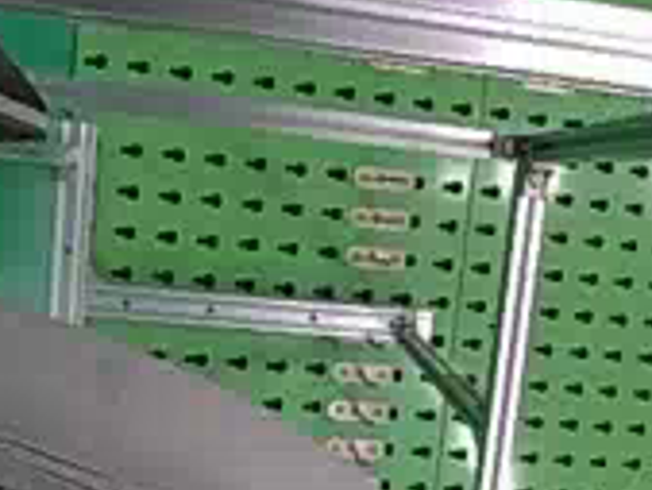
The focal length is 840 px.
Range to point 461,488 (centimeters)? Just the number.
109.1
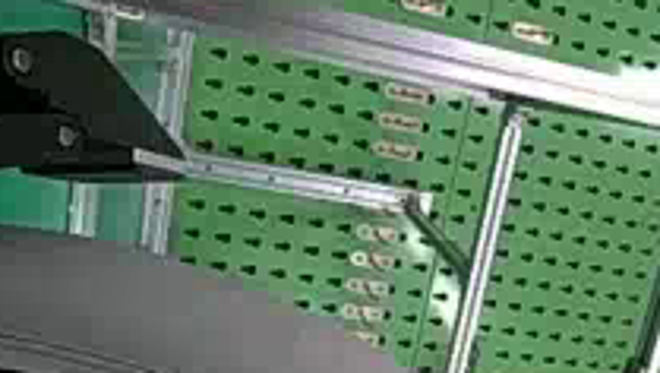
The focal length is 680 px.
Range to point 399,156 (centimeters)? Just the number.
120.2
